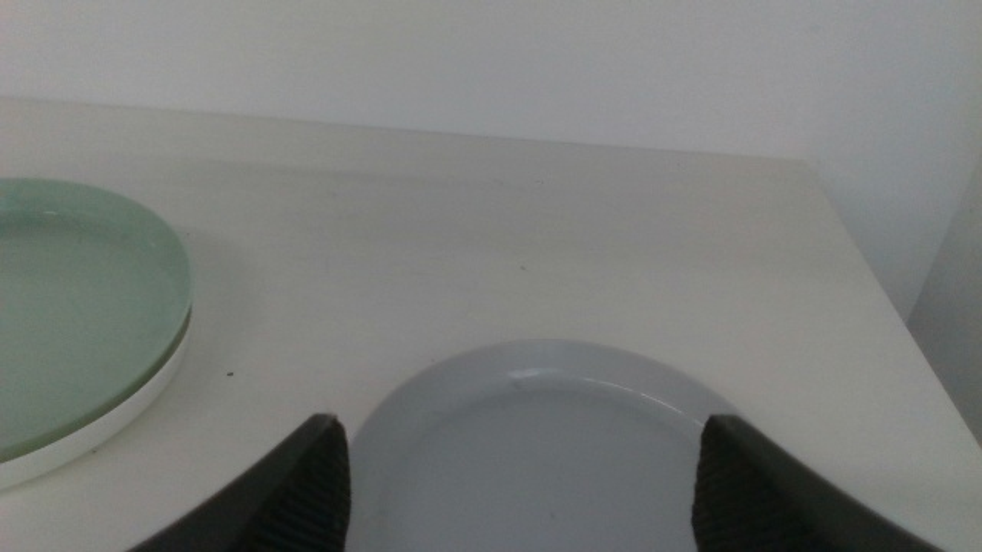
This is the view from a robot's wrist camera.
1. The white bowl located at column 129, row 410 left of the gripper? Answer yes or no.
Yes.
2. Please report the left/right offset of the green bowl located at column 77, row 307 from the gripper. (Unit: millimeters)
Left: 236mm.
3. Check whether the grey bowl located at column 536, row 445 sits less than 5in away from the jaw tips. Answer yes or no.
No.
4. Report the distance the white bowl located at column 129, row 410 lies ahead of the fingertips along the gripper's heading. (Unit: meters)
0.171m.
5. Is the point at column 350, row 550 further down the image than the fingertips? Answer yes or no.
Yes.
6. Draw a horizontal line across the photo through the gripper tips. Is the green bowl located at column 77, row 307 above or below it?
Above.
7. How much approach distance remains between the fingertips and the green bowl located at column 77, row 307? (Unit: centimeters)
25.4cm.
